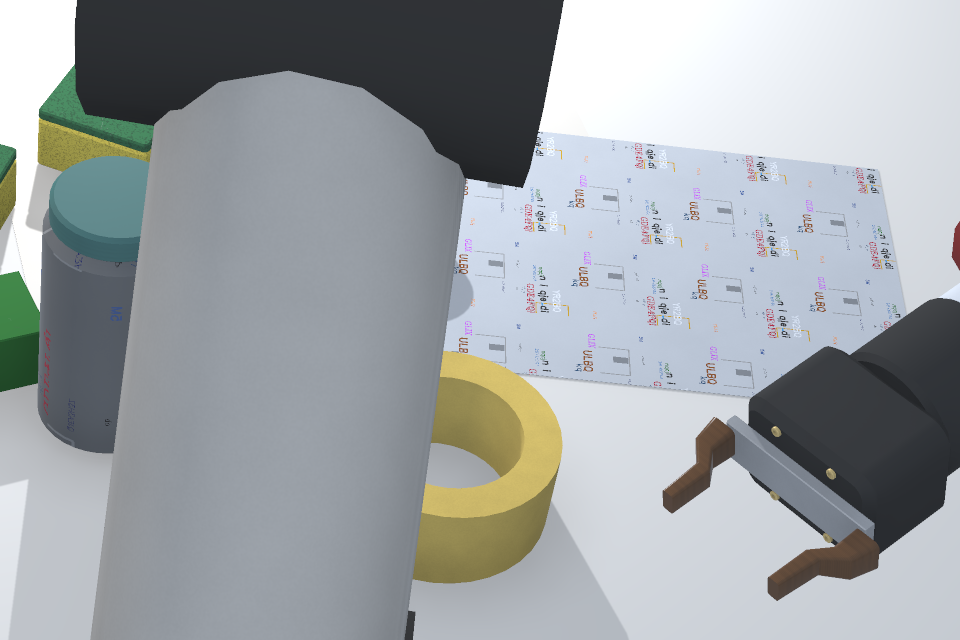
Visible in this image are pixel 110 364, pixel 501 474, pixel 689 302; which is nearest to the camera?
pixel 110 364

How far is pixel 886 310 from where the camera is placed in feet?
4.529

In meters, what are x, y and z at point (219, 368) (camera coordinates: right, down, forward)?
(-0.061, 0.011, 0.567)

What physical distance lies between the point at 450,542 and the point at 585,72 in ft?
1.431

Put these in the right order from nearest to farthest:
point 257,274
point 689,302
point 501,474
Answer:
1. point 257,274
2. point 501,474
3. point 689,302

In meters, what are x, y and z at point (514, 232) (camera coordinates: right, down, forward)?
(0.020, -0.050, 1.383)

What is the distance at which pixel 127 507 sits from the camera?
0.584 metres

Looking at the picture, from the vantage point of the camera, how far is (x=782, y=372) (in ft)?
4.363

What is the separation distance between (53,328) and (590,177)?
1.277ft

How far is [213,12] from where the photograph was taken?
1.811 ft

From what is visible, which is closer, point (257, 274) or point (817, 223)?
point (257, 274)

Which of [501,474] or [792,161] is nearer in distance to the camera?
[501,474]

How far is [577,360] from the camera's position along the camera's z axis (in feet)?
4.308

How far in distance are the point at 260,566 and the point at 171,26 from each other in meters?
0.127

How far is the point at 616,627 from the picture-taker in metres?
1.180

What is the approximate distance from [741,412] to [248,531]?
76.1cm

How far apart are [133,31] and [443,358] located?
0.683 metres

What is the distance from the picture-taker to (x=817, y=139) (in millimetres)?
1490

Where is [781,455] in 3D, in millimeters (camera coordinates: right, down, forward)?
(135, 61, 1084)

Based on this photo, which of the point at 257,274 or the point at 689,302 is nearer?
the point at 257,274

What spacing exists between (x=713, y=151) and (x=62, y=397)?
0.464 meters

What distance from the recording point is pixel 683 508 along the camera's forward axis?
1.245m

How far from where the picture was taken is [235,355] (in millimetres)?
566
